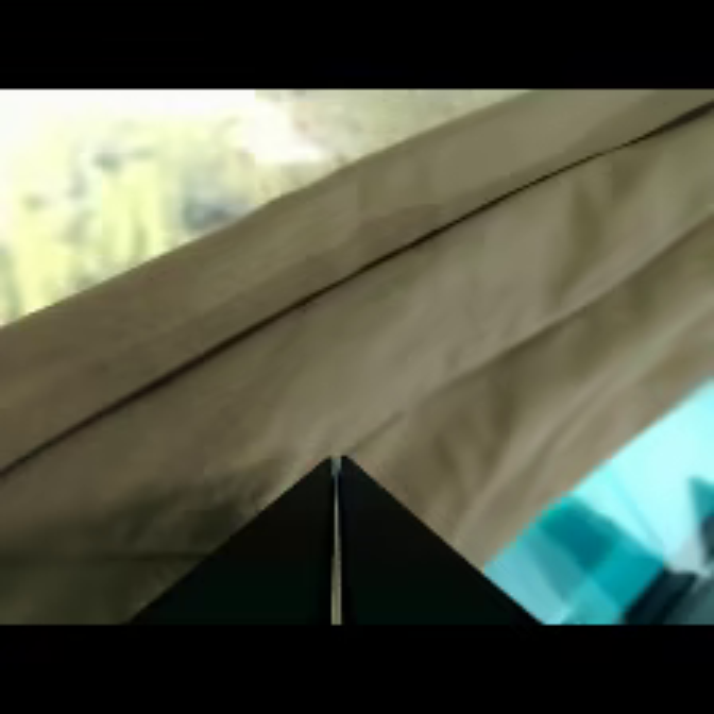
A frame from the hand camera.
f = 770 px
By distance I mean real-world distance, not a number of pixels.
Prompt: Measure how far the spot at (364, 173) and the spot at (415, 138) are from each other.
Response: 24 millimetres.

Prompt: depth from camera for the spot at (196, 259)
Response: 213 millimetres.

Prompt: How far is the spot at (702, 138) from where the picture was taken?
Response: 351 millimetres.

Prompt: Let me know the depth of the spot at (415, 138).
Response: 252 millimetres.

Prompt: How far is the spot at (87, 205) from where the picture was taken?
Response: 193 millimetres.

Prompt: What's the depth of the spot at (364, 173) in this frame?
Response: 243 millimetres.

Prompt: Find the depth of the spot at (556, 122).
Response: 292 millimetres.

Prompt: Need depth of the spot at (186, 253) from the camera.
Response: 211 millimetres.

